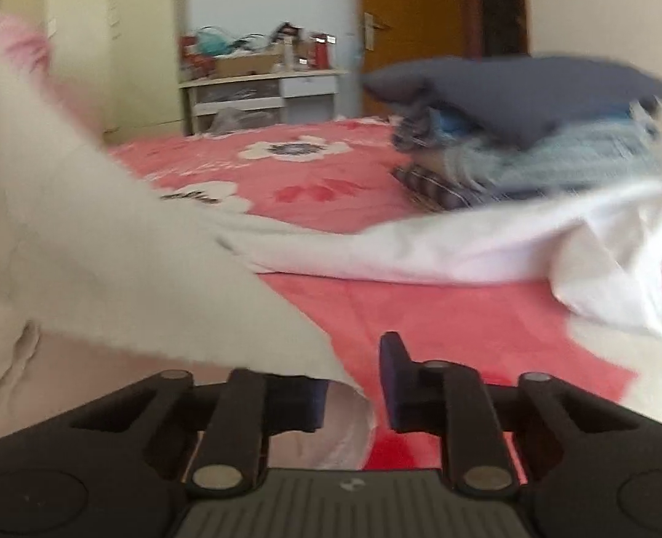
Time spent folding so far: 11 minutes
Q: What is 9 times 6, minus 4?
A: 9 times 6, minus 4, is 50.
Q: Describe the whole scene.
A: A black gripper is held over a bed with red and pink floral bedding, with pale cloth lying across it and between its jaws. A stack of folded clothes sits on the right. Behind the bed are a cluttered white piece of furniture, a cream cabinet and a brown door.
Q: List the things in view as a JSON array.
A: ["gripper", "white cloth", "floral bedding", "stack of folded clothes", "white desk or dresser", "cream cabinet", "wooden door"]
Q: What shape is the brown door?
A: The part of the door in view looks rectangular.
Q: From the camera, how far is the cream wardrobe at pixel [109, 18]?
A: 1.9 m
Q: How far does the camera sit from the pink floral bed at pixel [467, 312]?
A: 0.3 m
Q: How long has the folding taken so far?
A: The folding has taken 11 minutes so far.
